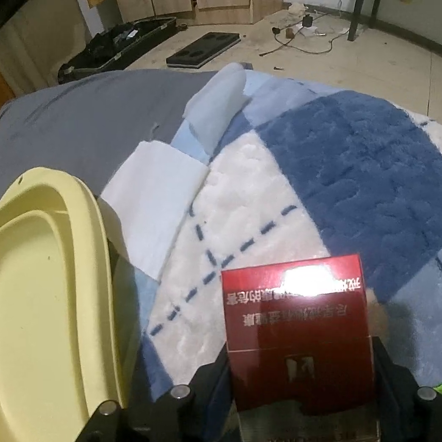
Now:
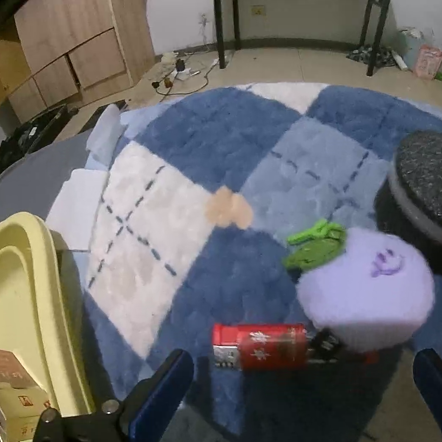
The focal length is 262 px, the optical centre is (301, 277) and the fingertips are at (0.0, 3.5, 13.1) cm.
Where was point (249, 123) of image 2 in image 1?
[421, 192]
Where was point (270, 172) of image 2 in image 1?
[425, 290]
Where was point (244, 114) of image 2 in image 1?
[416, 172]
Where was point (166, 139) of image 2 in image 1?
[306, 157]
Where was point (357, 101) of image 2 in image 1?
out of view
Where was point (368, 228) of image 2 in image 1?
out of view
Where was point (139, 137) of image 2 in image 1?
[265, 130]
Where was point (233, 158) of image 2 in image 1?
[390, 245]
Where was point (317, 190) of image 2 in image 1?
out of view
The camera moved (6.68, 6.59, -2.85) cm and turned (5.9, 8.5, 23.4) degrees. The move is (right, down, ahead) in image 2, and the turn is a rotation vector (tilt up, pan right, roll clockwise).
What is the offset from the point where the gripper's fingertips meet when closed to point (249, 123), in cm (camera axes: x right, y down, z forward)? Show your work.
Same point in image 1: (421, 192)
Lens distortion: too large to triangulate
Depth by eye ~ 17.6 cm
Right of the camera ~ -4.0 cm
Down from the camera ~ -12.1 cm
Offset = (right, down, depth) - fingertips = (-4.0, -12.1, 17.6) - (0.0, 3.5, 13.1) = (-4.0, -15.6, 4.5) cm
Between the fingers? no
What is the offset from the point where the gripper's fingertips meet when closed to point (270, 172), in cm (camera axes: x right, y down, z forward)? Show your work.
Same point in image 1: (425, 290)
Lens distortion: too large to triangulate
Depth by eye ~ 16.0 cm
Right of the camera ~ -2.0 cm
Down from the camera ~ -6.8 cm
Offset = (right, down, depth) - fingertips = (-2.0, -6.8, 16.0) - (0.0, 3.5, 13.1) = (-2.0, -10.3, 2.9) cm
Between the fingers? no
